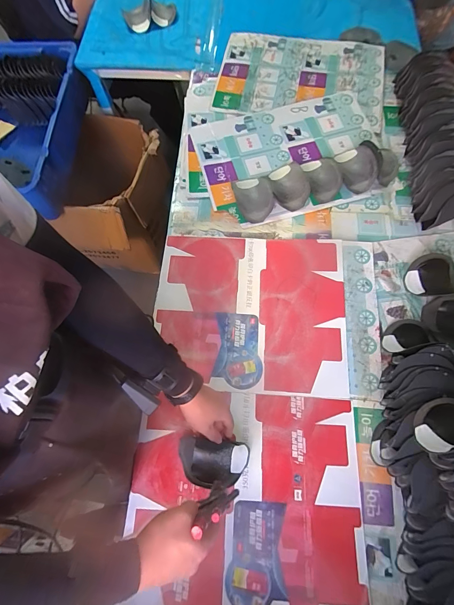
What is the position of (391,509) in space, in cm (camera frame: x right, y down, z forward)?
(33.0, 41.5, 60.9)

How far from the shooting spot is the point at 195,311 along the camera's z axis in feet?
2.463

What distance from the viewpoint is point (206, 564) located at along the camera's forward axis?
0.582 metres

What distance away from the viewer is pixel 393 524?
601 millimetres

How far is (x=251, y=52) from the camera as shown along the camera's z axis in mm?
1090

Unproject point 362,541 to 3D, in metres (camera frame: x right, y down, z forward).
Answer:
(0.265, 0.468, 0.595)

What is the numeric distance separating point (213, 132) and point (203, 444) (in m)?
0.890

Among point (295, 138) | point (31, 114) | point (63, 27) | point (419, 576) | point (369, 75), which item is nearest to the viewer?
point (419, 576)

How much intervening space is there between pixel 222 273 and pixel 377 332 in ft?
1.330

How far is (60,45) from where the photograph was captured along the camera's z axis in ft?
3.760

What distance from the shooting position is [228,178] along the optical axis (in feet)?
2.949

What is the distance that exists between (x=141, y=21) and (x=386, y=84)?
95.2cm

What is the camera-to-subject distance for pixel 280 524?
60.4cm

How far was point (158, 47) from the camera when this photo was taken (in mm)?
1153

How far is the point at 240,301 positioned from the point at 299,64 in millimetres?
933

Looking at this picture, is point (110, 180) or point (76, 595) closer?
point (76, 595)

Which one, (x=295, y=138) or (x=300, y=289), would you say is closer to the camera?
(x=300, y=289)

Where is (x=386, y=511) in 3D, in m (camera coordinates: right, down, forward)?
(0.321, 0.420, 0.609)

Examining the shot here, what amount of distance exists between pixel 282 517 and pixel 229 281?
0.524m

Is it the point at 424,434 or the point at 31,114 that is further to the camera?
the point at 31,114

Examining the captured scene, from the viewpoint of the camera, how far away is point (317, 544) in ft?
1.934

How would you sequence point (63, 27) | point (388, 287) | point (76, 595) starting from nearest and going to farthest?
point (76, 595)
point (388, 287)
point (63, 27)

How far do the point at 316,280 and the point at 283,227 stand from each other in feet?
0.597
